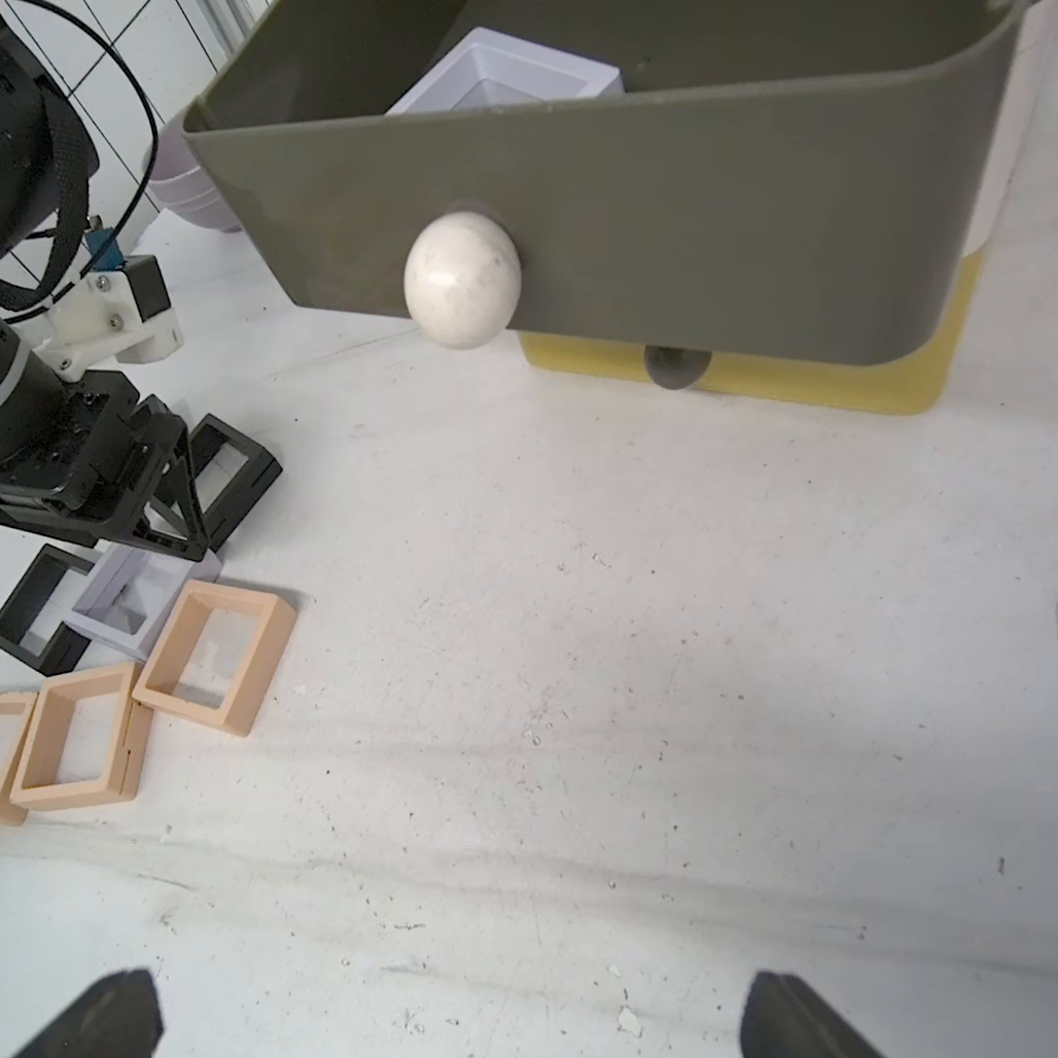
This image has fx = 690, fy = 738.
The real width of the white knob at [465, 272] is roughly 28 mm.
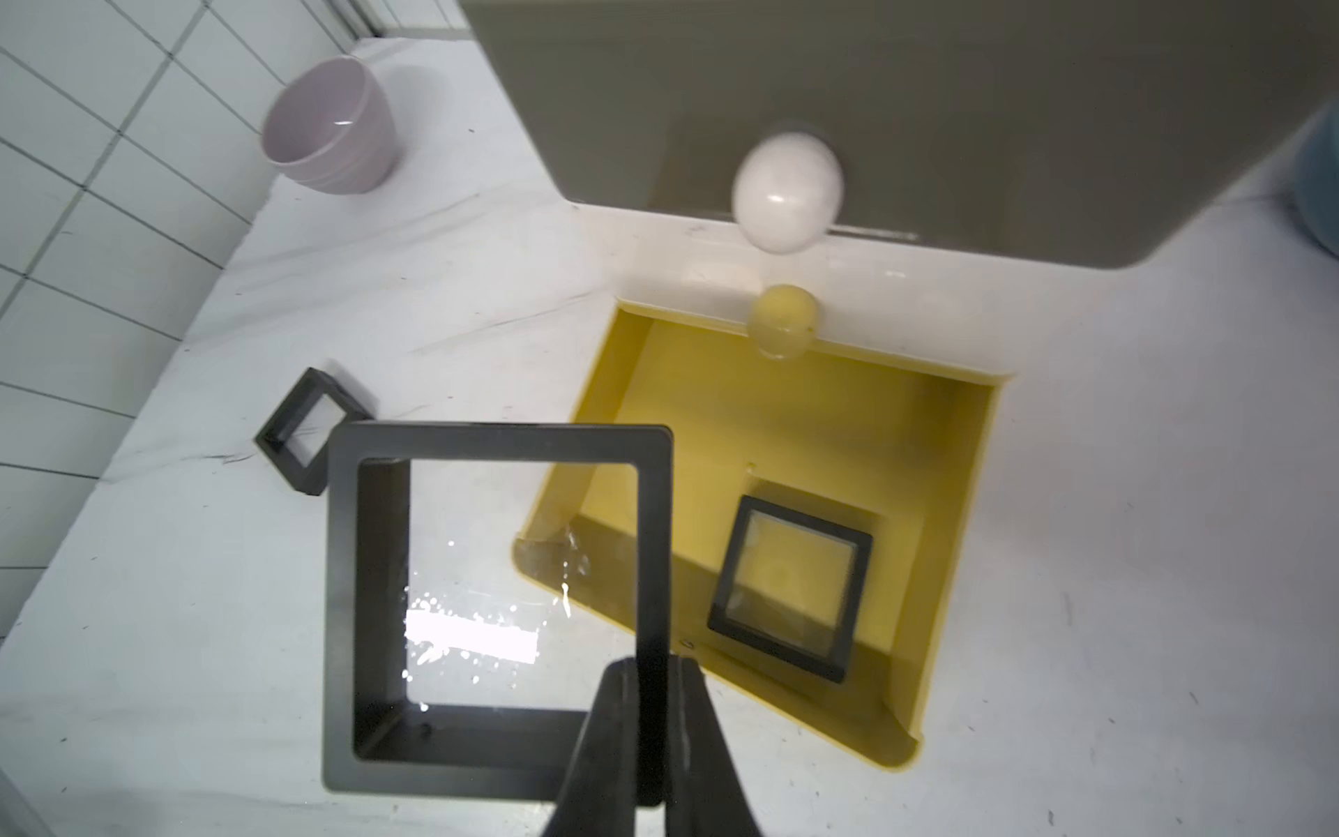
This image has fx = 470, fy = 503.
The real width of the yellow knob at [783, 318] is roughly 27 mm.
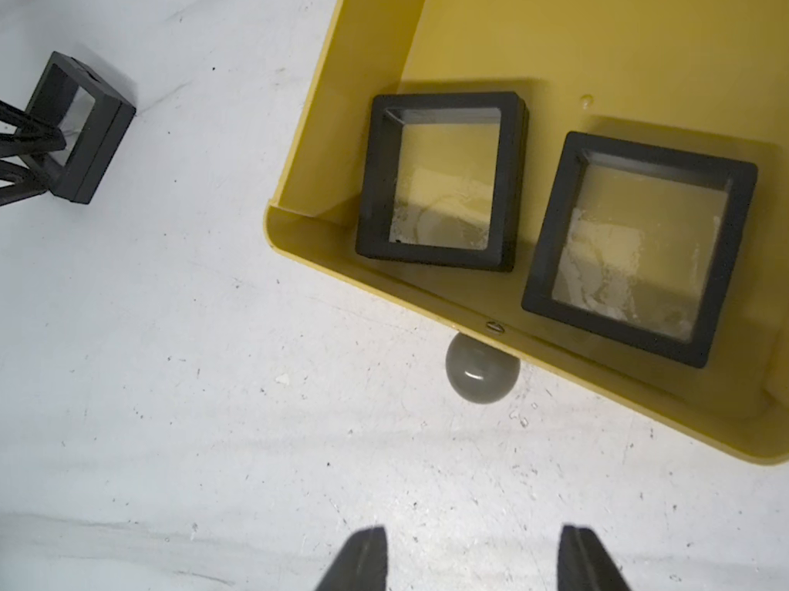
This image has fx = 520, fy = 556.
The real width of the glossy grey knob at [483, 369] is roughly 27 mm.
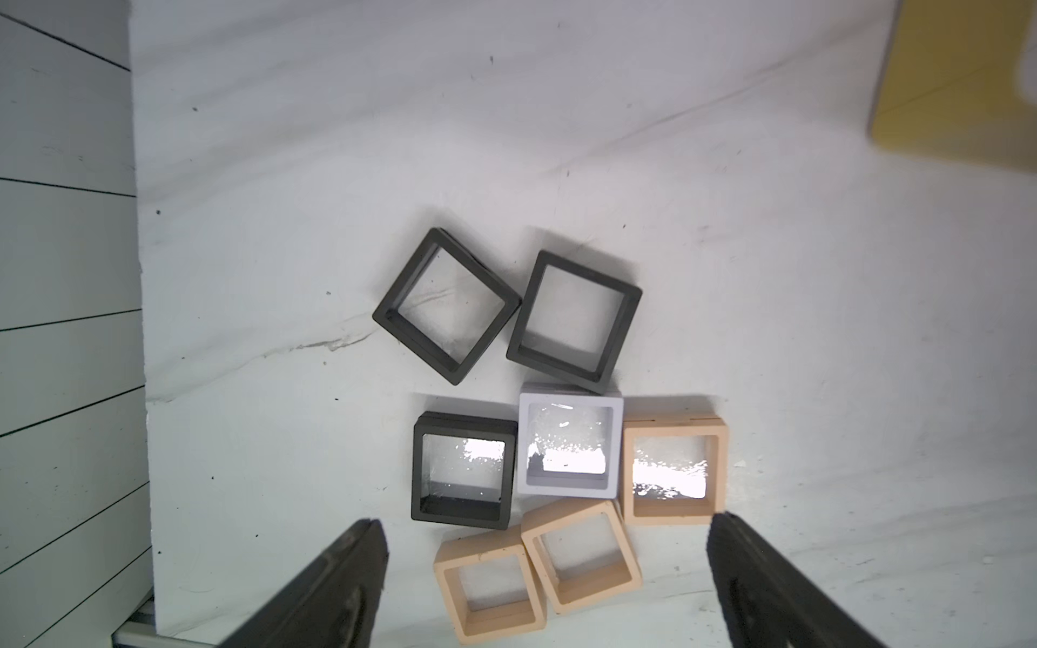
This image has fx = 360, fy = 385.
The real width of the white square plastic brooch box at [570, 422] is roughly 72 mm.
